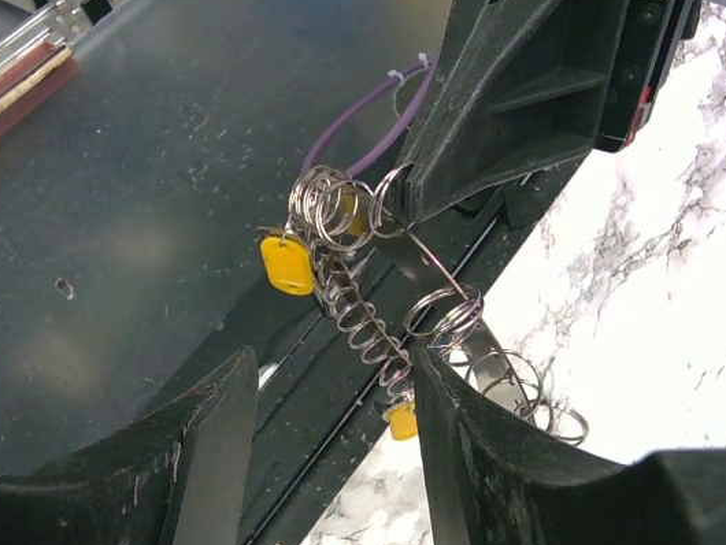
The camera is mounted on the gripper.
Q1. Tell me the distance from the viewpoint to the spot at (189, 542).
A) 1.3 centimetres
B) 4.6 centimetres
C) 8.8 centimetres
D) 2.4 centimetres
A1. C

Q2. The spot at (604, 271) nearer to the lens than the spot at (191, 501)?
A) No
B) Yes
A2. A

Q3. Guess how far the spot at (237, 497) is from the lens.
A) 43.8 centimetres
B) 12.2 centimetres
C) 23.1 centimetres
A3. B

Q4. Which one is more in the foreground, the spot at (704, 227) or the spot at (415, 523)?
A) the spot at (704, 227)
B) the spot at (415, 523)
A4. B

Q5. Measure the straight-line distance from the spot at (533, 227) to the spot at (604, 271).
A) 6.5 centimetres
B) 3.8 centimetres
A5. A

